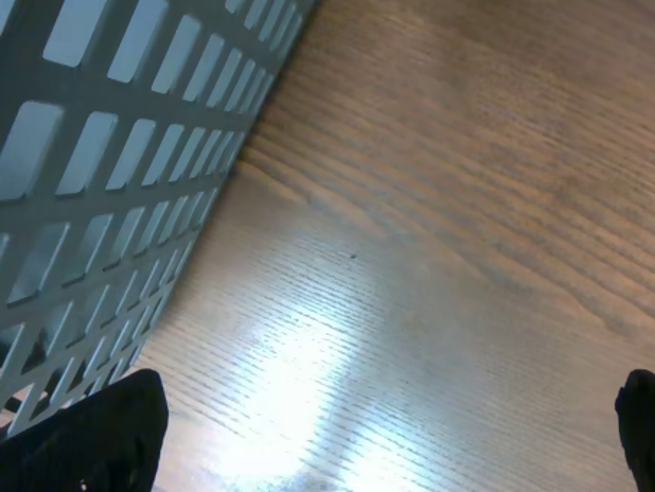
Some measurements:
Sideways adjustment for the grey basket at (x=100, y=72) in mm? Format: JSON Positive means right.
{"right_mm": -76}

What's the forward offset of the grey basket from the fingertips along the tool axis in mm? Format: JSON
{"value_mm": 59}

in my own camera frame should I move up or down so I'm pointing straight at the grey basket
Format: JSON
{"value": "up"}

